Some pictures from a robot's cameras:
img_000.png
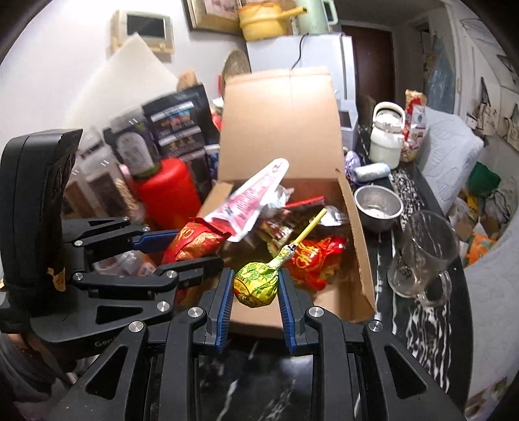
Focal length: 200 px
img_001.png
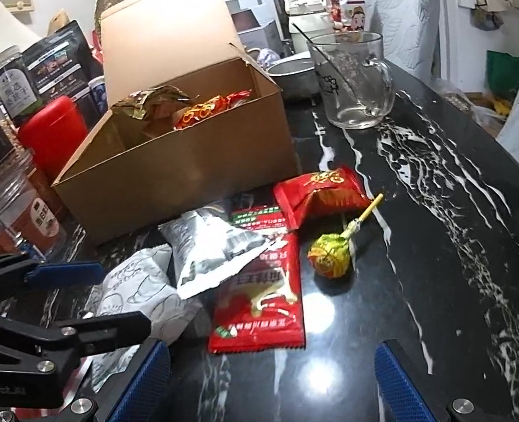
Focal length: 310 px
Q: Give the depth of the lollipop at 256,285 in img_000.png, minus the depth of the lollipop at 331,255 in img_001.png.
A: -7.8cm.
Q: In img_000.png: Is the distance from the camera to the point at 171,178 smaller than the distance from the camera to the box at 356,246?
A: Nope.
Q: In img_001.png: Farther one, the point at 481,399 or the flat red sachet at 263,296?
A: The flat red sachet at 263,296.
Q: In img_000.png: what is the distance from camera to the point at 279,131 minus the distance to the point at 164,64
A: -10.0cm.
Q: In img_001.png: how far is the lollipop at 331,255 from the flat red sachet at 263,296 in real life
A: 5.1cm.
